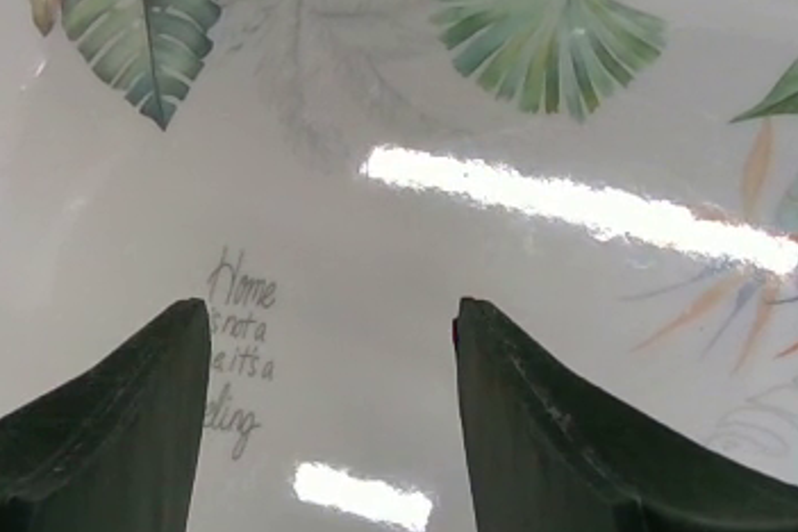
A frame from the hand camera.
the leaf-print tray near 12,76 forward distance from tips along the tool axis:
148 millimetres
sideways offset of the leaf-print tray near 12,76 from fingertips:
Left 111 millimetres
